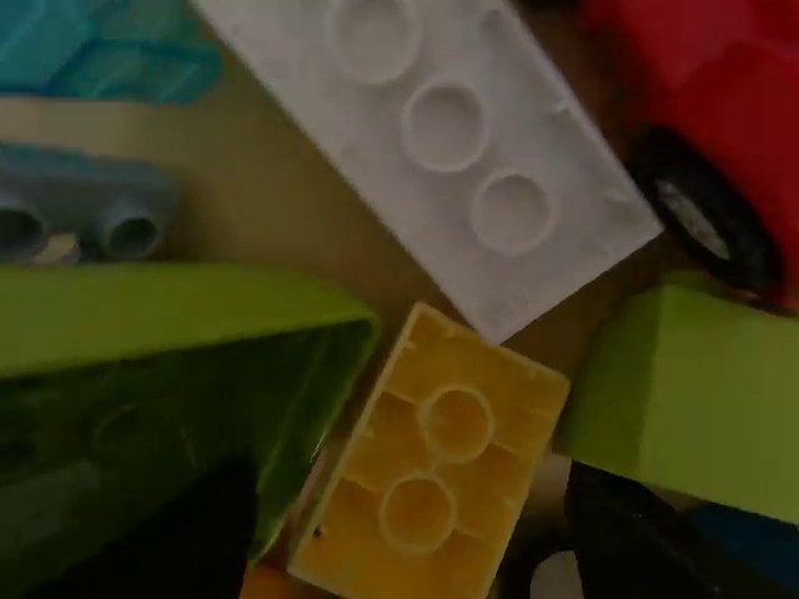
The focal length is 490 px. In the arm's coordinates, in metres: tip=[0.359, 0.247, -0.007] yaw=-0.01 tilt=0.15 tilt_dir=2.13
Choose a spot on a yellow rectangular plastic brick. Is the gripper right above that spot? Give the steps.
Yellow rectangular plastic brick: at (456, 423)
Spot straight below the gripper: (412, 481)
Error right in the picture: about 0.009 m
Error up in the picture: about 0.011 m
Picture right, in the arm's axes = (cos(yaw), sin(yaw)) = (cos(-0.01), sin(-0.01)) = (1.000, -0.010)
Picture up, in the arm's axes = (-sin(yaw), cos(yaw)) = (0.010, 1.000)
Move = error right * picture right + error up * picture up = 0.009 * (1.000, -0.010) + 0.011 * (0.010, 1.000) = (0.009, 0.011) m
New position = tip + move = (0.359, 0.247) + (0.009, 0.011) = (0.368, 0.258) m
Length of the move = sqrt(0.009^2 + 0.011^2) = 0.014 m
Lined up (within 0.02 m)? 0.014 < 0.02, so yes
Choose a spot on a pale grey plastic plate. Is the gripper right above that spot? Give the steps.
Pale grey plastic plate: at (493, 189)
Spot straight below the gripper: (412, 481)
Error right in the picture: about 0.013 m
Error up in the picture: about 0.055 m
Picture right, in the arm's axes = (cos(yaw), sin(yaw)) = (cos(-0.01), sin(-0.01)) = (1.000, -0.010)
Picture up, in the arm's axes = (-sin(yaw), cos(yaw)) = (0.010, 1.000)
Move = error right * picture right + error up * picture up = 0.013 * (1.000, -0.010) + 0.055 * (0.010, 1.000) = (0.014, 0.055) m
New position = tip + move = (0.359, 0.247) + (0.014, 0.055) = (0.373, 0.302) m
Length of the move = sqrt(0.014^2 + 0.055^2) = 0.057 m
Lined up (within 0.02 m)? 0.057 >= 0.02, so no
